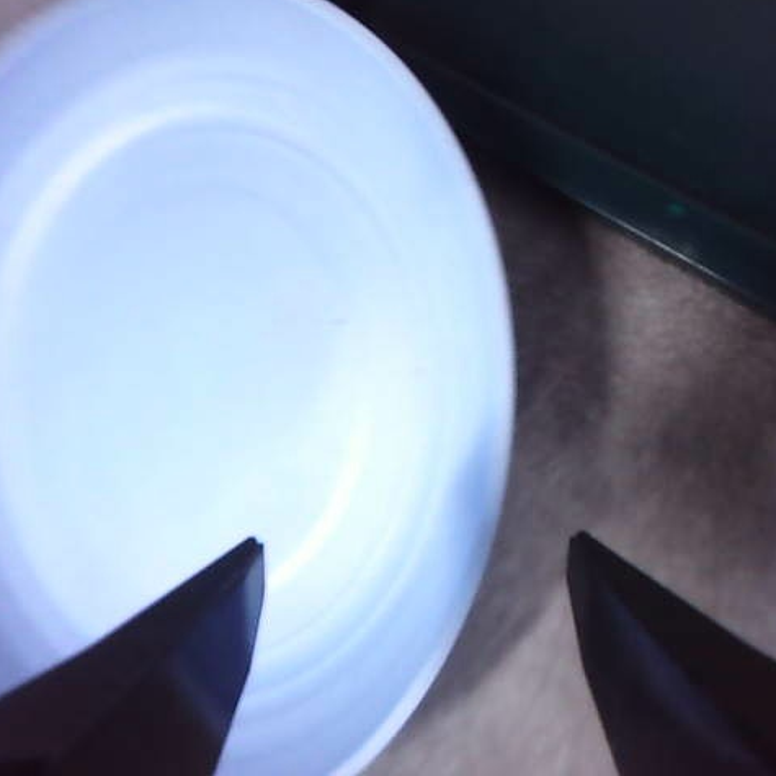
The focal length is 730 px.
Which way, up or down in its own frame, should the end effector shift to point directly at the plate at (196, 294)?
up
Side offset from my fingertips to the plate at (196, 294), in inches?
2.3 to the left
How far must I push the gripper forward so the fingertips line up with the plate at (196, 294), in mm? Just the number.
85
